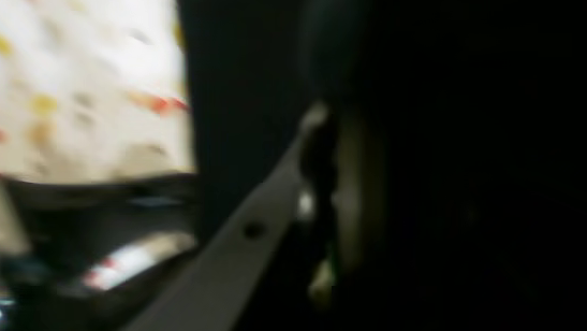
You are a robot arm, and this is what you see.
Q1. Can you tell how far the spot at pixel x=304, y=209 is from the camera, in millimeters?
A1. 92 millimeters

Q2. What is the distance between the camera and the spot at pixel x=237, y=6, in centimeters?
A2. 20.1 centimeters

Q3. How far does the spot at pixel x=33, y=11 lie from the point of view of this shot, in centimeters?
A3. 27.2 centimeters

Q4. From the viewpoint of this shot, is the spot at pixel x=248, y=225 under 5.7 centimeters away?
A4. no

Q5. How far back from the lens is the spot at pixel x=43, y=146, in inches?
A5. 11.4 inches

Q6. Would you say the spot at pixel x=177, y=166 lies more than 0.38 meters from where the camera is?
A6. no

